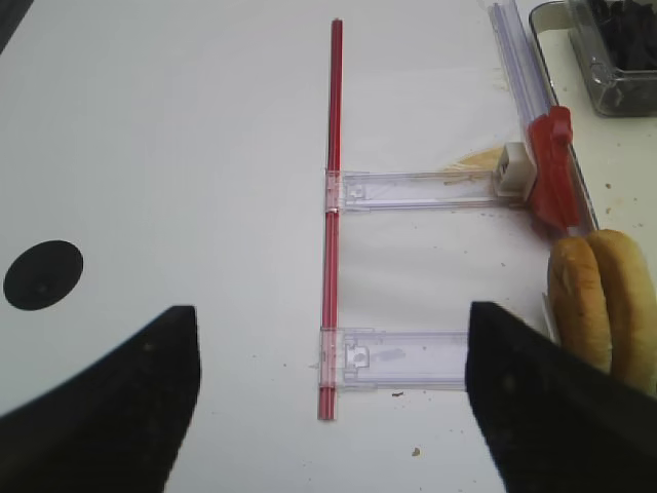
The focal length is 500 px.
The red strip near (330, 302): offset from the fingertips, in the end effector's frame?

Right: 1 millimeter; down: 112 millimeters; forward: 208 millimeters.

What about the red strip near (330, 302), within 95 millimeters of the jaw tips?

No.

